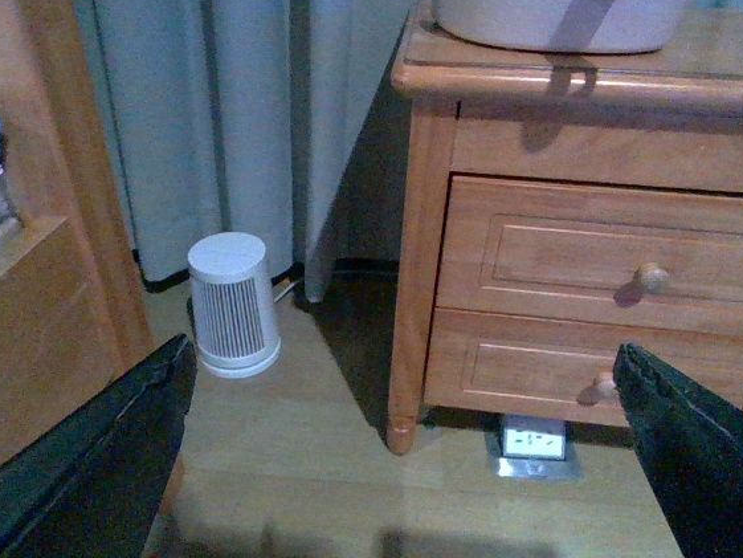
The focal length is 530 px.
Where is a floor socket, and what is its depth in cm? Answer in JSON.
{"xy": [533, 440], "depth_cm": 66.6}
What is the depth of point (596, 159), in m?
0.413
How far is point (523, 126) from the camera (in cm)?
40.6
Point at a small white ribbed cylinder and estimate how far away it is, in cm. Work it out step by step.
Pixel: (235, 304)
Edge pixels: (221, 234), (244, 376)
Apparent size = sqrt((244 - 221)^2 + (376 - 234)^2) = 144 px
Physical size ≈ 22.1 cm
Distance from the camera = focal length * physical size / apparent size = 530 * 22.1 / 144 = 81.3 cm
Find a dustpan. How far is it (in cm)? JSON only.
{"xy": [556, 8], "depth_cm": 40.0}
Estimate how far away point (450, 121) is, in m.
0.410
